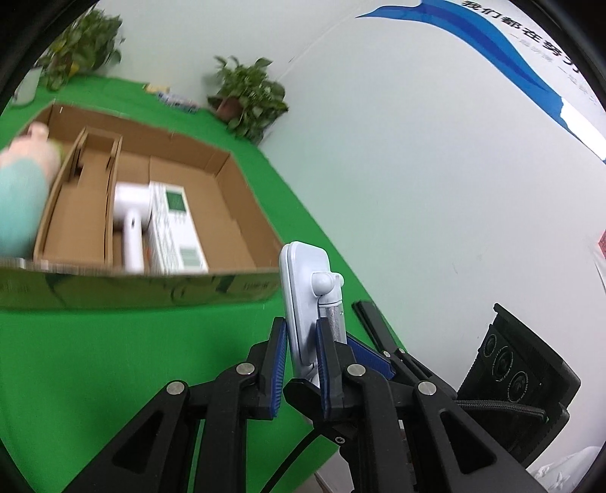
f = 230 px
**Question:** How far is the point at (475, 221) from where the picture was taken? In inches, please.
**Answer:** approx. 22.8 inches

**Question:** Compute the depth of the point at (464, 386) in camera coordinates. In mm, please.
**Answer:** approx. 150 millimetres

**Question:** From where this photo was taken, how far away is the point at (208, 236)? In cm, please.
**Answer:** approx. 34.6 centimetres

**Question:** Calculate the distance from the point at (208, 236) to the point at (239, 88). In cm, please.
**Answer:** approx. 104.2 centimetres

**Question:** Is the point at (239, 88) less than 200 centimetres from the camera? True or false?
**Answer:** true

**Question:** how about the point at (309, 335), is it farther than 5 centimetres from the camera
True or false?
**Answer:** true

